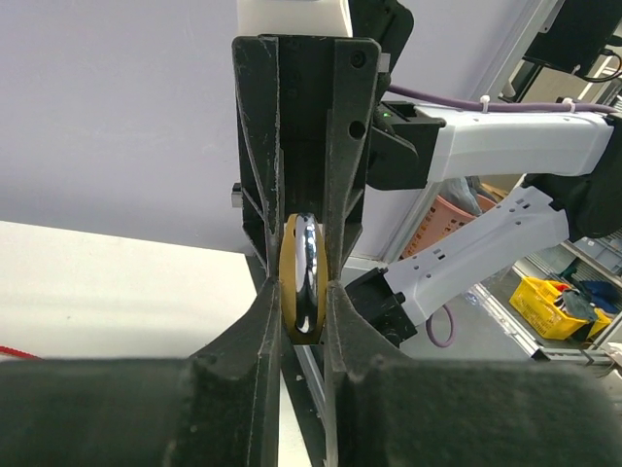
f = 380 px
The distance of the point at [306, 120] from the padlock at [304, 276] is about 10 cm.
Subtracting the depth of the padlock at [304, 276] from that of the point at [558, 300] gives 281 cm.
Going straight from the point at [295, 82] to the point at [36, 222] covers 56 cm.
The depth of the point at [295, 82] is 18 cm.
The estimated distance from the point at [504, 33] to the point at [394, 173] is 54 cm.
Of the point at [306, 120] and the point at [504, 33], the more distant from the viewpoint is the point at [504, 33].
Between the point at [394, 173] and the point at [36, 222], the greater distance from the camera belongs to the point at [36, 222].
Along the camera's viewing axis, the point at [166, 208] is 63 cm out.
